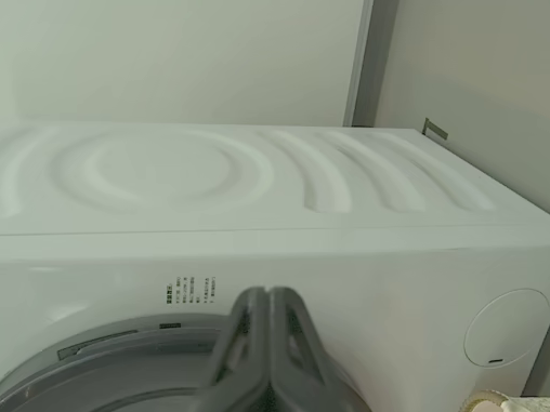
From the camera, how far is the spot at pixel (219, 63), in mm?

1068

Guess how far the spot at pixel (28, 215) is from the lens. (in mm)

511

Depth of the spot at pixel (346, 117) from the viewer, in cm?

114.5

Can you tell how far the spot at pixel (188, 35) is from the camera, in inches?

40.8

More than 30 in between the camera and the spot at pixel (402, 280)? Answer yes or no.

No

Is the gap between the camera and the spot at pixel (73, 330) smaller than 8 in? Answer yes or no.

No

